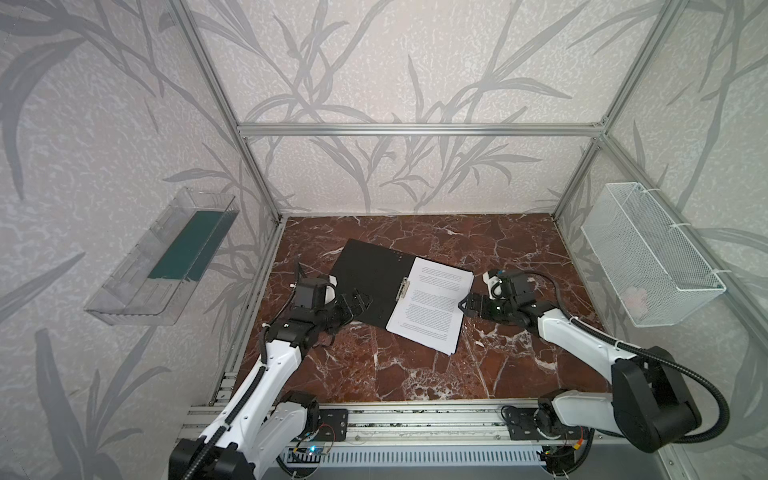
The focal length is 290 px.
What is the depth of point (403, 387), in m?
0.817
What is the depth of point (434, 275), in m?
1.046
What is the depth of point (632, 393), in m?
0.423
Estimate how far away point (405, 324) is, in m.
0.922
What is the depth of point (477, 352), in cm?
88.1
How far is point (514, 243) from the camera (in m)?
1.162
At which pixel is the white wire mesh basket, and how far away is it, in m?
(642, 270), 0.814 m
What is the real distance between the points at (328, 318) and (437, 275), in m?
0.469
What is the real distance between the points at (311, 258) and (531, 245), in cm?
85.1
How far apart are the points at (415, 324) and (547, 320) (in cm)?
42.0
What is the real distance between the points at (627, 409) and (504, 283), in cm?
33.5
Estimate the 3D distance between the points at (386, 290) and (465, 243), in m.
0.366
